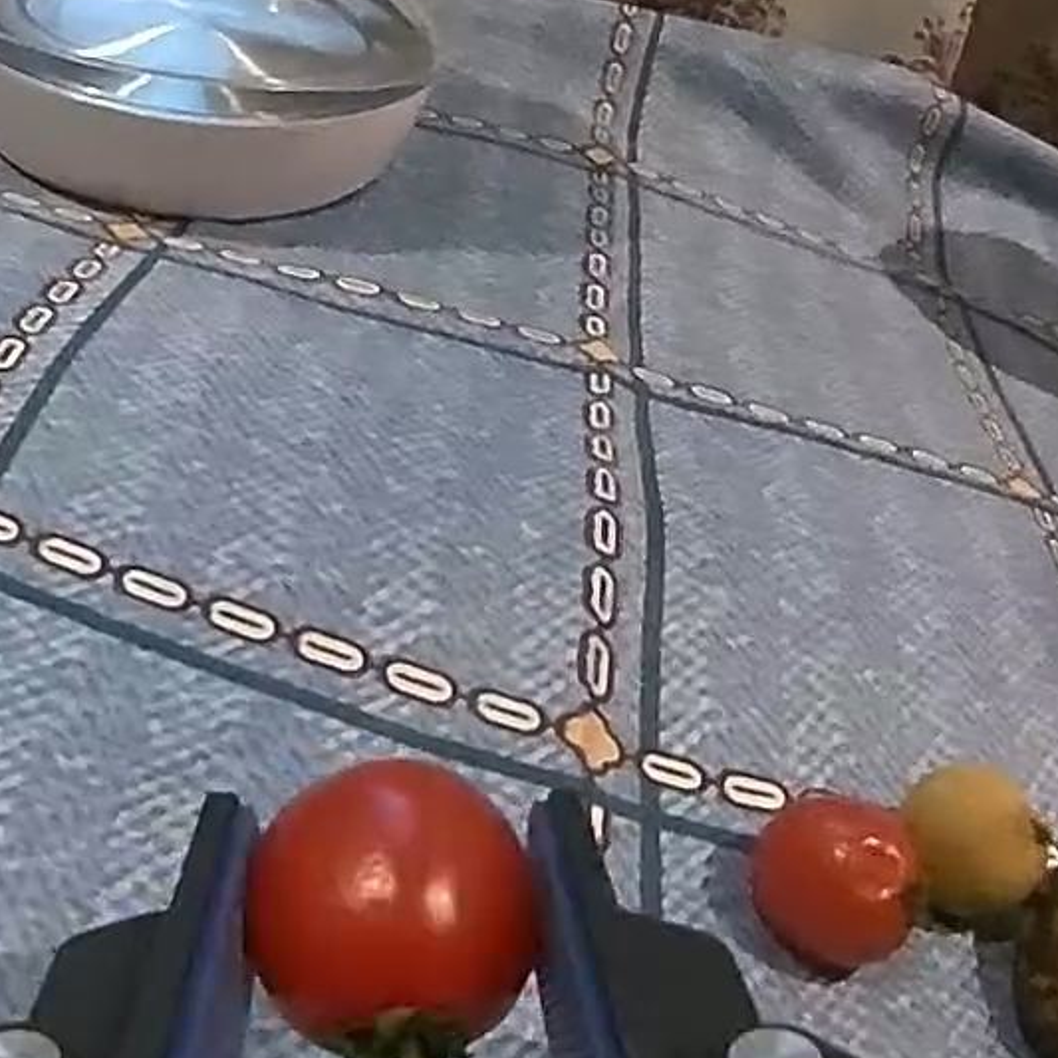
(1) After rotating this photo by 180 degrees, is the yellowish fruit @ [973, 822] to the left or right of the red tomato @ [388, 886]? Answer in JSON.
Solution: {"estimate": "left"}
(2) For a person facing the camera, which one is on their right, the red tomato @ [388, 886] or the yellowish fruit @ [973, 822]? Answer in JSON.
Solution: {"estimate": "the red tomato"}
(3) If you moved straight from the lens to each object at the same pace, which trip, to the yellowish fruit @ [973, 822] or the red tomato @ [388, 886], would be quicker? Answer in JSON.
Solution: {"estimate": "the red tomato"}
